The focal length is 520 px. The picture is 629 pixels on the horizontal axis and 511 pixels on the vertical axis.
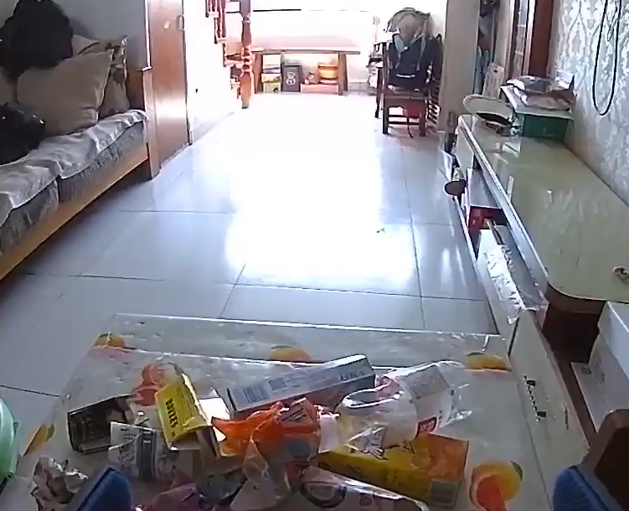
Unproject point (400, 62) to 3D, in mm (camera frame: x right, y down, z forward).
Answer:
(558, -1309, 3268)

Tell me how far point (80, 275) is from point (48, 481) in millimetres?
1468

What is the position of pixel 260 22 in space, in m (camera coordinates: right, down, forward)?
(-0.536, -2.255, 4.593)

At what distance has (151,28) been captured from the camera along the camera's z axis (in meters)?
2.439

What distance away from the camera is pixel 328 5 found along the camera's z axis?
417.3 cm

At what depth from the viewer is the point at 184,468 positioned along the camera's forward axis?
424 millimetres

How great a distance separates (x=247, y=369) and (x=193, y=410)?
0.161m

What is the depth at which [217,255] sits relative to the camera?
1.832m

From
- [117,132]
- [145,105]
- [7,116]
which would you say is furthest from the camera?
[145,105]

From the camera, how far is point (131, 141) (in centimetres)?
227.7

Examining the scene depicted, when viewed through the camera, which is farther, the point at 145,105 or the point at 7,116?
the point at 145,105

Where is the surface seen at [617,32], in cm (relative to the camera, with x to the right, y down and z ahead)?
(95.2, -75.7, 134.5)

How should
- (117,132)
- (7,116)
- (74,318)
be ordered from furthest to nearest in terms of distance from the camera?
1. (117,132)
2. (7,116)
3. (74,318)

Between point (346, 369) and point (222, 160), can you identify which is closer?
point (346, 369)

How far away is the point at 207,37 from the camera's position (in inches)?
132.25

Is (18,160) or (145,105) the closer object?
(18,160)

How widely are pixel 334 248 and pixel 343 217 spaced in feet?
0.994

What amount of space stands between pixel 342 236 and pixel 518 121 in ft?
2.836

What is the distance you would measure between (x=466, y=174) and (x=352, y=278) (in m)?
0.647

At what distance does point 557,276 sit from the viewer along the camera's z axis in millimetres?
899

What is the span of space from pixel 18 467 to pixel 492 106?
211.9 cm

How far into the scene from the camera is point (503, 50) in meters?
2.701

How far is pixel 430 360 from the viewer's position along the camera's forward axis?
604 millimetres
